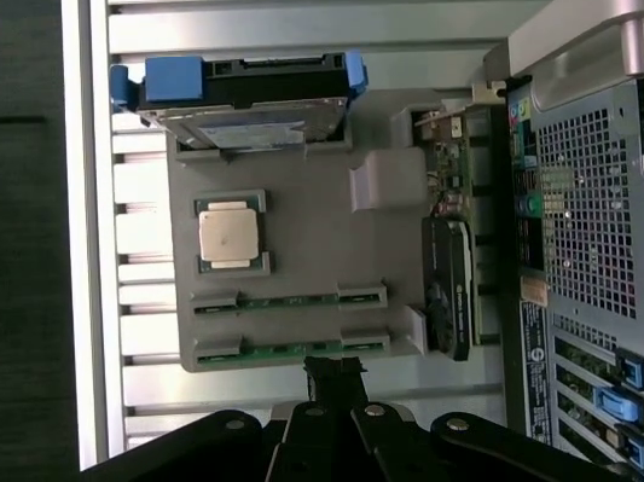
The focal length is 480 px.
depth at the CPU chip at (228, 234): 355 mm
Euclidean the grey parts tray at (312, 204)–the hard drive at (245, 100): 159 mm
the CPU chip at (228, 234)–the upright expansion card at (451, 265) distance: 160 mm
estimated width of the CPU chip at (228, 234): 43 mm
